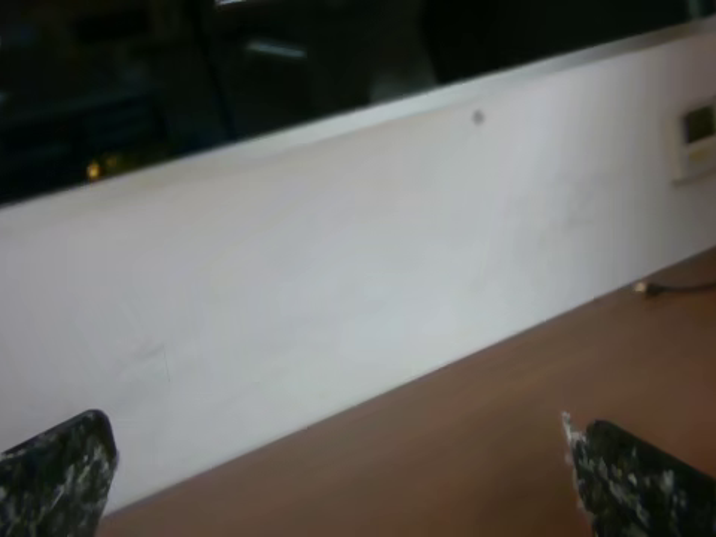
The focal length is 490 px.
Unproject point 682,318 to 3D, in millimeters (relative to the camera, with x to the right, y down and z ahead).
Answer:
(436, 67, 646)

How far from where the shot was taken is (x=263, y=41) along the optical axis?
753 mm

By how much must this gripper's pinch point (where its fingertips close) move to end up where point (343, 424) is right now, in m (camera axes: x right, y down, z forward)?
(-0.017, 0.171, 0.541)

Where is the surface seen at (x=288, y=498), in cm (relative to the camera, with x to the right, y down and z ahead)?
(-7.3, 24.4, 51.1)

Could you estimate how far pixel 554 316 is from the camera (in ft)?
2.541

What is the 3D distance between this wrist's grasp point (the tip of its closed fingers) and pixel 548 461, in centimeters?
42.7

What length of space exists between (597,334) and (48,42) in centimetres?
92.1

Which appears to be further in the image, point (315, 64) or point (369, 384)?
point (315, 64)

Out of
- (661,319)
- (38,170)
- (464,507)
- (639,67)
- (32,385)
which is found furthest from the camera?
(639,67)

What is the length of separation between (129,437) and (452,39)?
2.536 ft

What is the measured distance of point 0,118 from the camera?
28.46 inches

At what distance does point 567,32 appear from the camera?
858 mm

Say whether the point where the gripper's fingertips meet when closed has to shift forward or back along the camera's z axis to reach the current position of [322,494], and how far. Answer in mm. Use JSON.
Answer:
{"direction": "forward", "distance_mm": 408}

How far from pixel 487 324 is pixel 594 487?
0.664m

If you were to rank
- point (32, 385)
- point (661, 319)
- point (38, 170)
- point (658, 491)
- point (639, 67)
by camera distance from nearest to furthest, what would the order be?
1. point (658, 491)
2. point (32, 385)
3. point (661, 319)
4. point (38, 170)
5. point (639, 67)

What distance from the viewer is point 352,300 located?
0.665 m

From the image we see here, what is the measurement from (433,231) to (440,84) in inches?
11.01

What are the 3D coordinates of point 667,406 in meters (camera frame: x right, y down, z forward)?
(0.307, 0.137, 0.477)

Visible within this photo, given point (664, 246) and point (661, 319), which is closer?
point (661, 319)

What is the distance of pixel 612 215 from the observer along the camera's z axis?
0.797 metres

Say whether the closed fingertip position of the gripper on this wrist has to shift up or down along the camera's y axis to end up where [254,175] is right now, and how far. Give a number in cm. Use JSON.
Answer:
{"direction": "up", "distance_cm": 15.1}

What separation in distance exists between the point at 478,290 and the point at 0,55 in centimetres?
79.9

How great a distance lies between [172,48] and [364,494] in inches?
28.38

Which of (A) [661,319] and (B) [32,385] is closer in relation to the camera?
(B) [32,385]

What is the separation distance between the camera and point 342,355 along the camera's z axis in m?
0.666

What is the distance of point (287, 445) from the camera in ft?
2.053

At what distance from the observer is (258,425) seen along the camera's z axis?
25.05 inches
